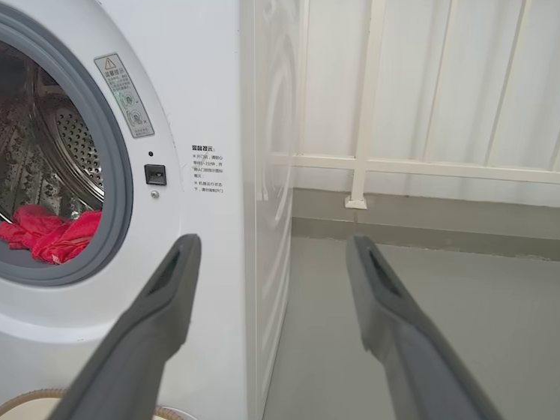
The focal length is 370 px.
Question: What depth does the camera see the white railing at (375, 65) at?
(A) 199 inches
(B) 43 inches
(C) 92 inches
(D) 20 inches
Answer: (B)

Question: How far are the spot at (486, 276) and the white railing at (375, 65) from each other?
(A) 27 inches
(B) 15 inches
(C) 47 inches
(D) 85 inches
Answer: (A)

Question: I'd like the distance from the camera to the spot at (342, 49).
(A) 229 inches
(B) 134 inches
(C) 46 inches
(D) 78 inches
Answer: (C)

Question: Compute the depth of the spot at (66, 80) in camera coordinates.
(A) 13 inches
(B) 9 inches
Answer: (A)

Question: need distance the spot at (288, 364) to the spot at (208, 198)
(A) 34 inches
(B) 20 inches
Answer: (B)

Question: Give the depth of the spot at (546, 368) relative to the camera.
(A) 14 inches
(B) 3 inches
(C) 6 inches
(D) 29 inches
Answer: (D)

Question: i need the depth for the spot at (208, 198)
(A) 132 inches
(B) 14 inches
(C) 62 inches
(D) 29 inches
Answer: (B)

